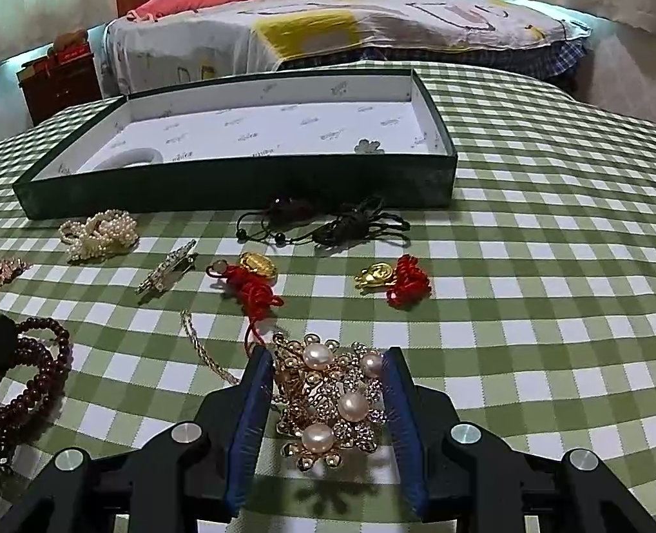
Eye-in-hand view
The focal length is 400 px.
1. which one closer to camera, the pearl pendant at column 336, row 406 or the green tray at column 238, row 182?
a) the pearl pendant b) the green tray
a
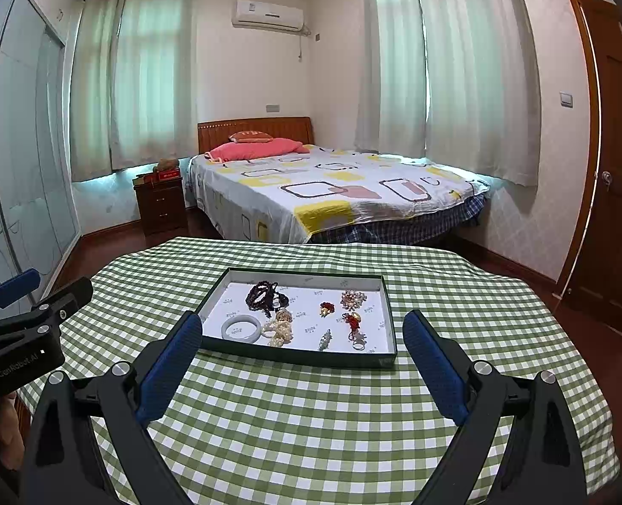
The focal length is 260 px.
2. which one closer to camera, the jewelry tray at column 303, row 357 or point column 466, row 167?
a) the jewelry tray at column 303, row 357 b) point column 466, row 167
a
